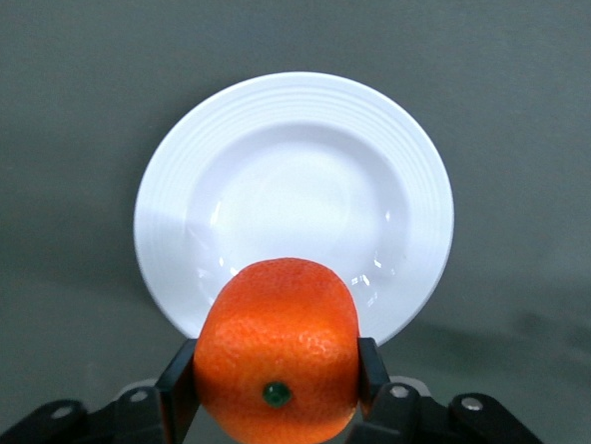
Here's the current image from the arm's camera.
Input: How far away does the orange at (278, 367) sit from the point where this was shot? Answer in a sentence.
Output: The scene depth at the orange at (278, 367) is 4.9 in.
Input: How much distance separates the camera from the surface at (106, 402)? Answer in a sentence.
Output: The surface at (106, 402) lies at roughly 13.4 in from the camera.
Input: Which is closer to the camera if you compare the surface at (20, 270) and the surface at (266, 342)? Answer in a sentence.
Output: Between the surface at (266, 342) and the surface at (20, 270), the nearer to the camera turns out to be the surface at (266, 342).
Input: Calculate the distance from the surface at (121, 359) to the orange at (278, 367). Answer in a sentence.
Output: In the real scene, the surface at (121, 359) and the orange at (278, 367) are separated by 10.2 in, point to point.
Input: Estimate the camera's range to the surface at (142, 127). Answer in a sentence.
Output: The distance between the camera and the surface at (142, 127) comes out to 10.5 in.
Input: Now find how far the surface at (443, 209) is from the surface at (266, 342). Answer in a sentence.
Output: The distance from the surface at (266, 342) to the surface at (443, 209) is 7.6 in.
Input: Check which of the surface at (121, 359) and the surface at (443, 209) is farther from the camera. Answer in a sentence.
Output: Comparing the surface at (121, 359) with the surface at (443, 209), the object at greater depth is the surface at (121, 359).
